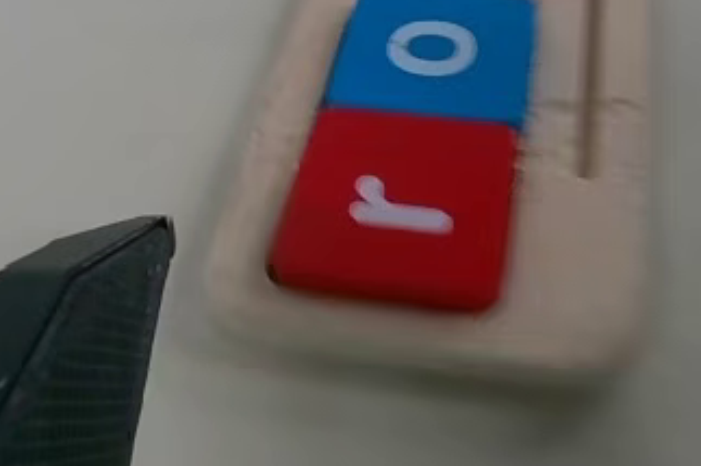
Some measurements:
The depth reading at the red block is 5 in.
